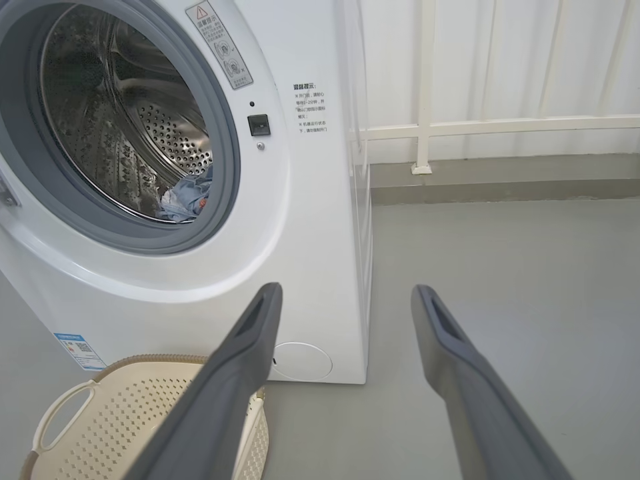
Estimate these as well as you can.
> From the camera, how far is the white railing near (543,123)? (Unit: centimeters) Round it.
approximately 99 centimeters
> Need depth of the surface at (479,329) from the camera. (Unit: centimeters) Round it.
approximately 65 centimeters
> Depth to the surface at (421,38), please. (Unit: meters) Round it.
approximately 0.91 meters
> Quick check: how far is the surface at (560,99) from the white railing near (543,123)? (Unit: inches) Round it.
approximately 4 inches
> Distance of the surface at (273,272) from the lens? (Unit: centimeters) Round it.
approximately 45 centimeters
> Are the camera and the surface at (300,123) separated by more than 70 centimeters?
no
